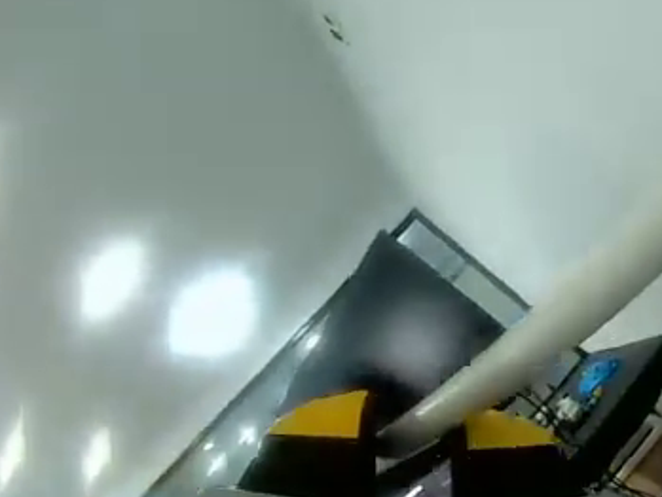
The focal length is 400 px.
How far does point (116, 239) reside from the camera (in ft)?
5.222

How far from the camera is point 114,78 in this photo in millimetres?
1157

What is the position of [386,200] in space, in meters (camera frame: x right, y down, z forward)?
(0.364, -0.323, 2.637)

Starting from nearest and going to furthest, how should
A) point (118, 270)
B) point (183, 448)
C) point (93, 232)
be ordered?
1. point (93, 232)
2. point (118, 270)
3. point (183, 448)

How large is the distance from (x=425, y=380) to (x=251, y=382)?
263.9cm

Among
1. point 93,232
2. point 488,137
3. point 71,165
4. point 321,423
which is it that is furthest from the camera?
point 93,232

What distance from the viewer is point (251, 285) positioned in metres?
2.358

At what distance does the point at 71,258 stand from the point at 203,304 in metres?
0.864

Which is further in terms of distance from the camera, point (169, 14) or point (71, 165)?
point (71, 165)

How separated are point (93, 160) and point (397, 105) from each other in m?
1.216

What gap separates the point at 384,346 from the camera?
0.729 metres

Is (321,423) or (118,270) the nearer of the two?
(321,423)

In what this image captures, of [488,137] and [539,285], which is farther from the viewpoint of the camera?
[539,285]

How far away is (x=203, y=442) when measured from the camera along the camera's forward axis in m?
3.105

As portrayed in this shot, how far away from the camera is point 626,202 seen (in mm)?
757

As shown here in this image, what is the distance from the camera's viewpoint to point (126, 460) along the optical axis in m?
2.657

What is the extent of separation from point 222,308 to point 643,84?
2.276m

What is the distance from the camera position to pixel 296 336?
301.6cm

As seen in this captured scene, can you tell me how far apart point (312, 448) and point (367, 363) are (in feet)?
2.330

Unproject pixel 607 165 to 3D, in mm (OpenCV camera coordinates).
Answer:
(613, -181, 725)

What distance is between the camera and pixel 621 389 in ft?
3.547

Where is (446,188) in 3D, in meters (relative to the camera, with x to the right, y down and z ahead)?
(0.558, -0.290, 1.869)

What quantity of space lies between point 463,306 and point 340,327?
0.265 m
